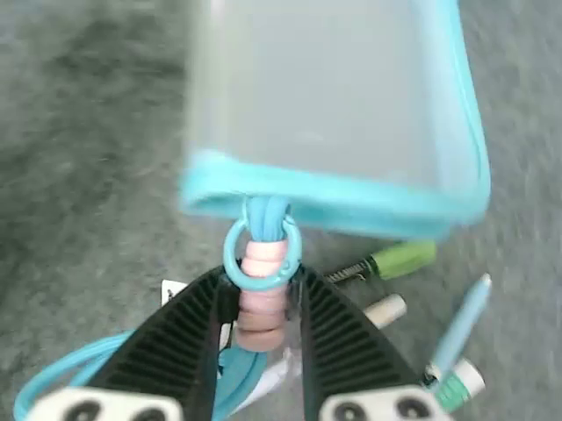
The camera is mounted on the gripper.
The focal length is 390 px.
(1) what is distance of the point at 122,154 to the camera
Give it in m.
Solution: Around 0.22 meters.
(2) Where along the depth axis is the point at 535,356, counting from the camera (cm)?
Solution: 27 centimeters.
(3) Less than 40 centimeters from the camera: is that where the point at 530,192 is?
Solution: yep
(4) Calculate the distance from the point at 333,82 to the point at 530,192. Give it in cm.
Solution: That's roughly 16 centimeters.
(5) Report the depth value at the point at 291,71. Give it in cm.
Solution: The depth is 21 centimeters.
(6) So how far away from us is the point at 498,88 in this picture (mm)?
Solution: The point at 498,88 sits about 265 millimeters away.
